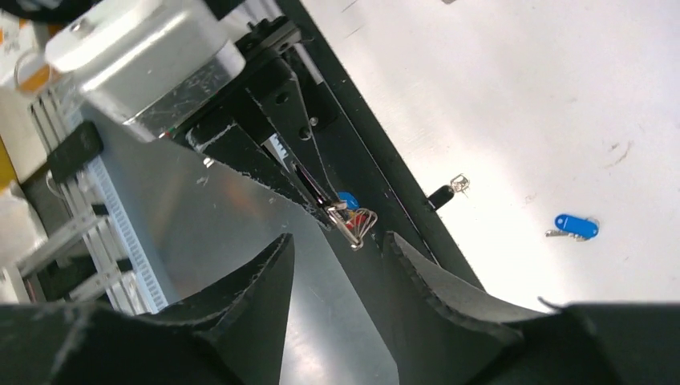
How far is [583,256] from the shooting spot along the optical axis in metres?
0.443

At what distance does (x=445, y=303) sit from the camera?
0.073 m

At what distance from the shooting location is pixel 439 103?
0.500 metres

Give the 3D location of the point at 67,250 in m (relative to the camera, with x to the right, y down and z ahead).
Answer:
(-0.574, 0.116, 0.720)

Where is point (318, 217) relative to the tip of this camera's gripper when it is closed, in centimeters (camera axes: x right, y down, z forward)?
(-1.3, -0.3, 7.9)

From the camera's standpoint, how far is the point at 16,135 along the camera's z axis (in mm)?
1300

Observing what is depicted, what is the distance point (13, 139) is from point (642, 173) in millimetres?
1873

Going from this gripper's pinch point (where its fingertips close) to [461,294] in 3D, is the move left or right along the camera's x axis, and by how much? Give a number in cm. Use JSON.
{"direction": "right", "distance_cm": 2.9}

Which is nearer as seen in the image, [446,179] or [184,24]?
[184,24]

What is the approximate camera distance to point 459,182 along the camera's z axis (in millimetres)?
490

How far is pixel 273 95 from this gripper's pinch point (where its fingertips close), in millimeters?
70

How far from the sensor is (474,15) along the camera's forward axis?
487 mm

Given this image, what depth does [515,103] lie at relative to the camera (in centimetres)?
47.0

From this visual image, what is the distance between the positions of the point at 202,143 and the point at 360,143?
400 millimetres

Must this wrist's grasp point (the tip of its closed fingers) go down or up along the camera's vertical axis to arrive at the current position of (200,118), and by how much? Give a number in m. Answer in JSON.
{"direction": "up", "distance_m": 0.051}

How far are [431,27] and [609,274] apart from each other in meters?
0.410

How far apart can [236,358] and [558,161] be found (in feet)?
1.643

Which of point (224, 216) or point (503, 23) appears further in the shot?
point (224, 216)

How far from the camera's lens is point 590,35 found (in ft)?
1.456

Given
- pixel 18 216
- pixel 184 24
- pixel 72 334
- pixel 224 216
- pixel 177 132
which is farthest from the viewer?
pixel 18 216

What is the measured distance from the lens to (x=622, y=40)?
0.434 meters

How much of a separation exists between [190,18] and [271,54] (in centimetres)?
6.5

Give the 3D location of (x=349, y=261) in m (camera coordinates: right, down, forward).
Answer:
(0.014, 0.103, 0.537)

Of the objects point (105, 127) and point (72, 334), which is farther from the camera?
point (105, 127)

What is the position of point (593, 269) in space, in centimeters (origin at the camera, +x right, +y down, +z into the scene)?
(32.5, 9.4, 43.9)

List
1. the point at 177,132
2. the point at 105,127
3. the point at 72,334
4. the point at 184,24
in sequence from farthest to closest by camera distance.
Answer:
the point at 105,127, the point at 177,132, the point at 184,24, the point at 72,334

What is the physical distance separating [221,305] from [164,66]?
2.71 inches
